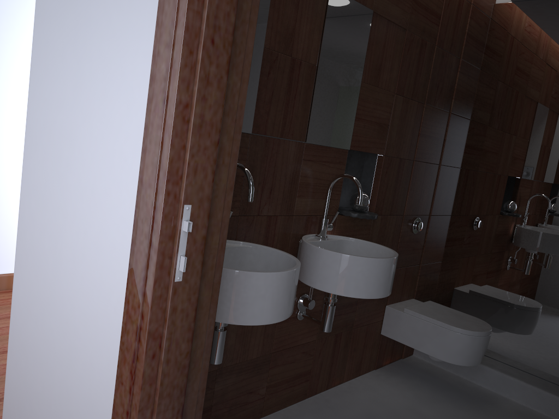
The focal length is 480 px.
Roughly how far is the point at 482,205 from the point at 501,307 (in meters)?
0.64

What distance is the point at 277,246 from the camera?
206cm

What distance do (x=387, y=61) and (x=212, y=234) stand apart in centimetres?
177

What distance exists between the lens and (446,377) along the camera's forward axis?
2.96 metres

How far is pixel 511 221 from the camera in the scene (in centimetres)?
296

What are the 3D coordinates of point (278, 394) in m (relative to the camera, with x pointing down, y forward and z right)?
(0.87, 2.28, 0.00)

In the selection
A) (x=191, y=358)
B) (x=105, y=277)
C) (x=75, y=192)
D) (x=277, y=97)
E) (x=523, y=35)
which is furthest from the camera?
(x=523, y=35)

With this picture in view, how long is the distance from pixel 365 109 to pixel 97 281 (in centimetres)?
162

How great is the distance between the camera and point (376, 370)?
2919 millimetres

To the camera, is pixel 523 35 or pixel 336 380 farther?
pixel 523 35

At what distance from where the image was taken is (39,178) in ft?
4.29

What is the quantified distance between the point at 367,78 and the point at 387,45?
0.71ft

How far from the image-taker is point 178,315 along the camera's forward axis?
0.86 m

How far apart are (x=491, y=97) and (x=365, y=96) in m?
1.21

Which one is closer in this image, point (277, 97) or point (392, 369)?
point (277, 97)

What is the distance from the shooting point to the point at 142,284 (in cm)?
84

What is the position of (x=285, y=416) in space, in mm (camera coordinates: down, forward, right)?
(972, 2272, 29)

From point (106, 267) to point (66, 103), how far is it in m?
0.44

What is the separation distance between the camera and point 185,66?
2.58 feet

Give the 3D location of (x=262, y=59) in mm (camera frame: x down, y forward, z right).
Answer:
(-558, 1795, -62)

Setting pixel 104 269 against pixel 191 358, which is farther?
pixel 104 269

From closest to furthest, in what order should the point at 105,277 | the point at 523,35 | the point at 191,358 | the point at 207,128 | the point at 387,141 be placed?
the point at 207,128
the point at 191,358
the point at 105,277
the point at 387,141
the point at 523,35

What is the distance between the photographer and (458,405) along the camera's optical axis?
2.63m
